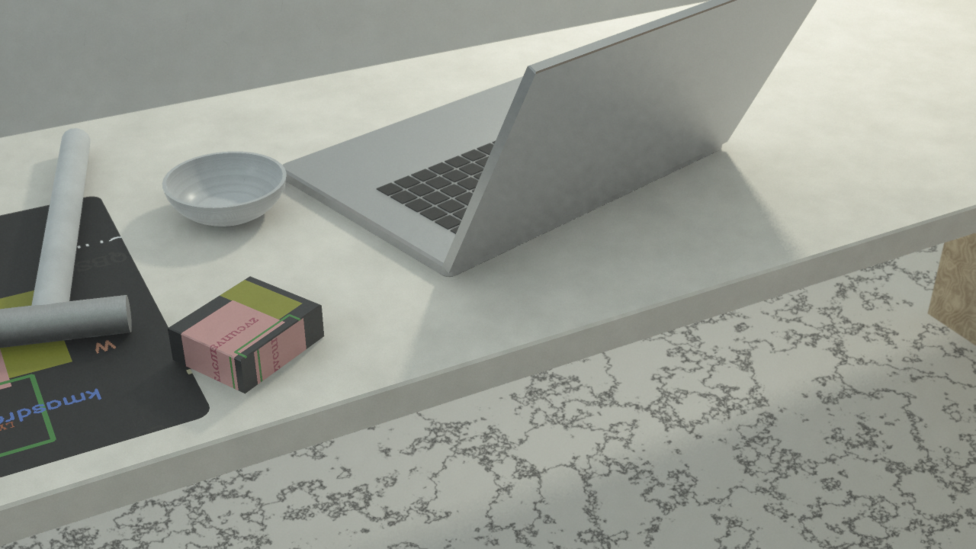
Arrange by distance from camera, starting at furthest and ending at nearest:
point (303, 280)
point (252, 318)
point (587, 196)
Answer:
point (587, 196) → point (303, 280) → point (252, 318)

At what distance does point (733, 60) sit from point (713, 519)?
80.3 centimetres

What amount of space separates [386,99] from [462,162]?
183 millimetres

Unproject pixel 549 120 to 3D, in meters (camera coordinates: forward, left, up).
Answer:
(0.827, -0.042, 0.105)

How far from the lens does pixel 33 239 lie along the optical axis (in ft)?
3.189

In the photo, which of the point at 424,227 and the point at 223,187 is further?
the point at 223,187

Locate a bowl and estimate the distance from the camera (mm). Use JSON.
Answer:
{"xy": [225, 187], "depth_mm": 1034}

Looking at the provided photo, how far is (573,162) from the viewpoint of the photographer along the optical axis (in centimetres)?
91.2

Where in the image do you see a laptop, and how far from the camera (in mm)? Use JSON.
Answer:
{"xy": [555, 135], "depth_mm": 853}

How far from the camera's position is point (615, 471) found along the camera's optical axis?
5.491 ft

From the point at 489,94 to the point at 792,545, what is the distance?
748 millimetres

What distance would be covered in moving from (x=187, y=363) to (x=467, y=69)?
559 mm

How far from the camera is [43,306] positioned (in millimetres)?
842

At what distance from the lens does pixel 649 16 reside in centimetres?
141.0

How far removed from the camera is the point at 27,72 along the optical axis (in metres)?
1.332

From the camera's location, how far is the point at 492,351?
2.768 feet

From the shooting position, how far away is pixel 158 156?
1.099 meters

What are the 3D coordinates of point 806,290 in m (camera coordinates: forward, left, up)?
(2.065, -0.542, -0.028)
